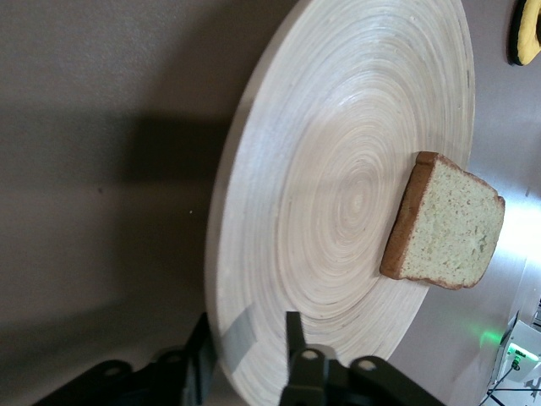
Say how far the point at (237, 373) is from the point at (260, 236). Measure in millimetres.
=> Approximately 63 millimetres.
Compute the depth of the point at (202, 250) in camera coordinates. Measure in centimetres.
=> Approximately 17.9 centimetres.
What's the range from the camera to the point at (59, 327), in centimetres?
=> Approximately 13.9 centimetres.
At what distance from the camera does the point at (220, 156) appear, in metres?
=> Approximately 0.172 metres.
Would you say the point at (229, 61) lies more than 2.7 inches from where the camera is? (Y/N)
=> Y.
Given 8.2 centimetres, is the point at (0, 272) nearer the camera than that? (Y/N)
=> N.
